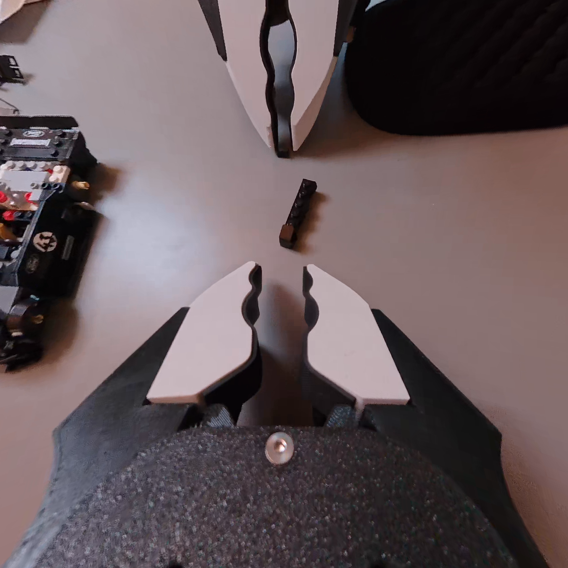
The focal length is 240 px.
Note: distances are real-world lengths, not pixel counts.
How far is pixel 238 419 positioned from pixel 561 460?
0.549ft

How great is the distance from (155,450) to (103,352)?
0.135m

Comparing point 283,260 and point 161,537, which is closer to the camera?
point 161,537

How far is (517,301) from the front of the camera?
143 mm

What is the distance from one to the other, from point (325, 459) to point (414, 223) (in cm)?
15.7

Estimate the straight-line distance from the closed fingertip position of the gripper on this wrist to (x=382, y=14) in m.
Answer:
0.222

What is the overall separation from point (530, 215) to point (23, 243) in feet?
1.052

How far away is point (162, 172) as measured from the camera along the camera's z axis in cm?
18.5

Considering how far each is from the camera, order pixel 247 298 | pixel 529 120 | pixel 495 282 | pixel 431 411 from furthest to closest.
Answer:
pixel 529 120 → pixel 495 282 → pixel 247 298 → pixel 431 411

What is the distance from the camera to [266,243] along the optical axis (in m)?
0.164

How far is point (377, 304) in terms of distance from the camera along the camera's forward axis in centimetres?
14.8

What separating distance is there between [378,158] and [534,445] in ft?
0.633

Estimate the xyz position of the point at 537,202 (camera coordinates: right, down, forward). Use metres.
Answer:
(0.168, -0.054, 0.158)

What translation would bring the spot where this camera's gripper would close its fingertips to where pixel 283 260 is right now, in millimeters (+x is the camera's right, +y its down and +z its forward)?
(1, -6, 16)

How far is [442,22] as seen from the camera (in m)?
0.180

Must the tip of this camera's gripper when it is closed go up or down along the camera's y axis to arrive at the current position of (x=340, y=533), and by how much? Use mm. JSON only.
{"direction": "down", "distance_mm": 50}

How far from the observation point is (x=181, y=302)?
15.6cm

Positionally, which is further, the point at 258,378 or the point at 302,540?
the point at 258,378

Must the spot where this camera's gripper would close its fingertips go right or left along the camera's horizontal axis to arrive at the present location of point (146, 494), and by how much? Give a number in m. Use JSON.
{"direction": "left", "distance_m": 0.023}

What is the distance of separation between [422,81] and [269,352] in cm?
21.3

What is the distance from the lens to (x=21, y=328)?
138 mm

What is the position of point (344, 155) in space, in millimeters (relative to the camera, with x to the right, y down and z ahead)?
(45, -96, 179)

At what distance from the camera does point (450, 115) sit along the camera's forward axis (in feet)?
0.543

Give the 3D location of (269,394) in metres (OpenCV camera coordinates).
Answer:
(-0.008, 0.064, 0.138)

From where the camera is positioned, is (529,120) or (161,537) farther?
(529,120)

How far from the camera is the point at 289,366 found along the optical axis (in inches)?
5.57

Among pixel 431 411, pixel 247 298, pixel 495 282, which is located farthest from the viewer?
pixel 495 282
